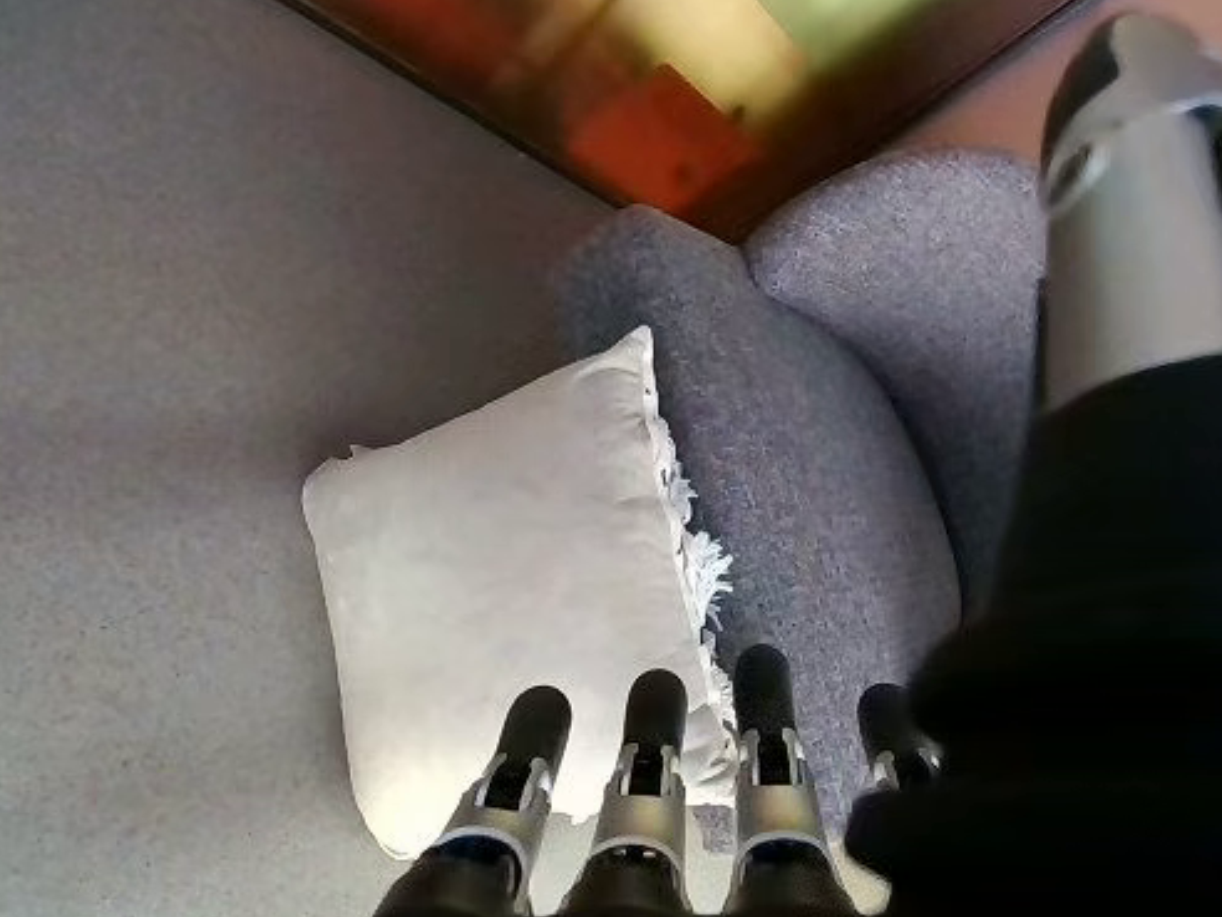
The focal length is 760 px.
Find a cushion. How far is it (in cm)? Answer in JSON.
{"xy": [510, 550], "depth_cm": 60.4}
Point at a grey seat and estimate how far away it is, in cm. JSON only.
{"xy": [848, 351], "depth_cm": 104.3}
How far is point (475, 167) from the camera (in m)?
1.19
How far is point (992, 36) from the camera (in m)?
1.35
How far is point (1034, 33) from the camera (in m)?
1.35
